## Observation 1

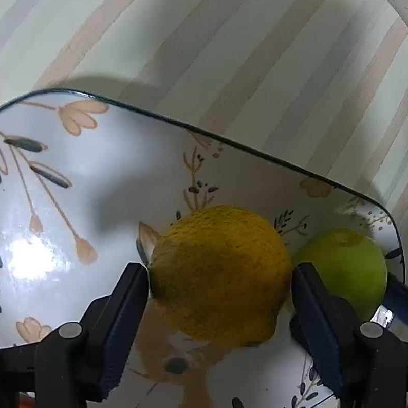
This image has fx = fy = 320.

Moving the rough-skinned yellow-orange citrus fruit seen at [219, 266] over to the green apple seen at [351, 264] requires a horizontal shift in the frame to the right.
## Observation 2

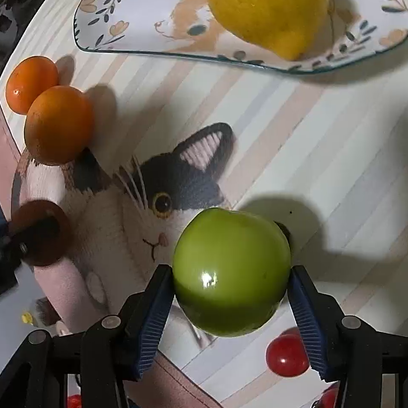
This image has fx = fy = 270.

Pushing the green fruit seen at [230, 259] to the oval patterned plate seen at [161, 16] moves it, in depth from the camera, farther
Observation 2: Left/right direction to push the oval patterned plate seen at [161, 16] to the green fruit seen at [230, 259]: right.
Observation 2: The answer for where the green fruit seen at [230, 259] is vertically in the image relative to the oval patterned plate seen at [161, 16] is down.
